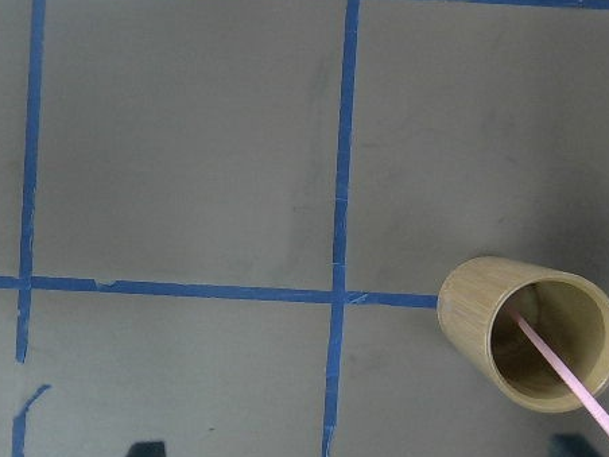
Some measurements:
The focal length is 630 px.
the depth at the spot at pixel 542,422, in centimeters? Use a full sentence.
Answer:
Along the camera's viewing axis, the spot at pixel 542,422 is 49.2 centimeters out.
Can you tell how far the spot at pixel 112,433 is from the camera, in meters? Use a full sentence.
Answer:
In camera coordinates, the spot at pixel 112,433 has a depth of 0.497 meters.
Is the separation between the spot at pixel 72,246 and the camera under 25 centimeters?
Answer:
no
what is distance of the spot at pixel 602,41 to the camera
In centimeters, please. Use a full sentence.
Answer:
The distance from the camera to the spot at pixel 602,41 is 48.0 centimeters.
